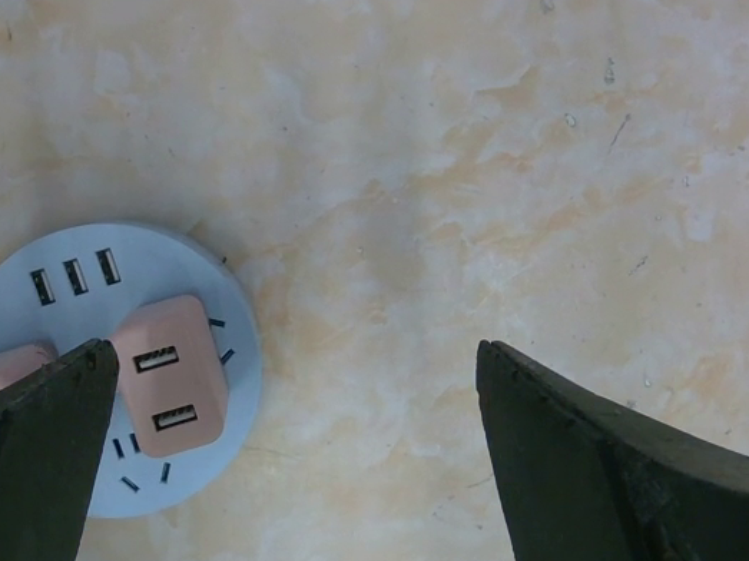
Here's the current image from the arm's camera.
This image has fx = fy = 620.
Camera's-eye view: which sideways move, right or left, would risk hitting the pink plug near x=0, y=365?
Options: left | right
left
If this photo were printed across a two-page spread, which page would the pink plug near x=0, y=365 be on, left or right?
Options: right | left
left
